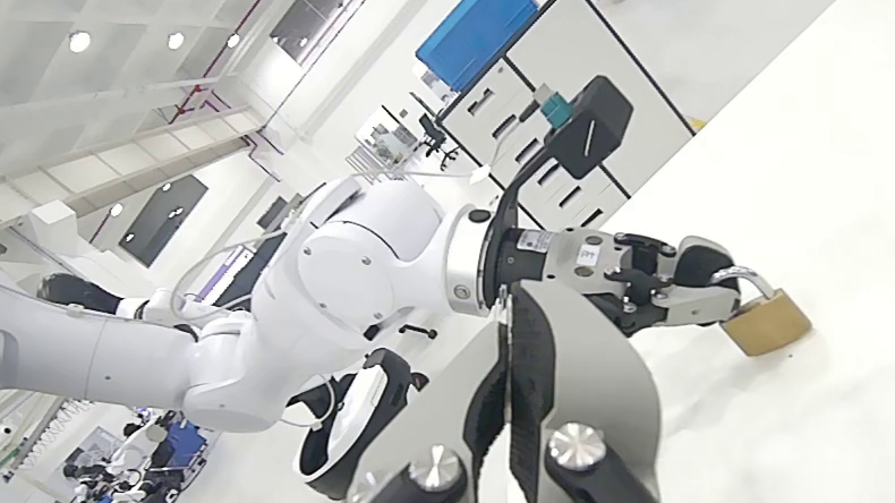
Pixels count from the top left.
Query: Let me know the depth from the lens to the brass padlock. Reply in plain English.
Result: 33.8cm from the camera.
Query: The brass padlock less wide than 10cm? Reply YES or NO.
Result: YES
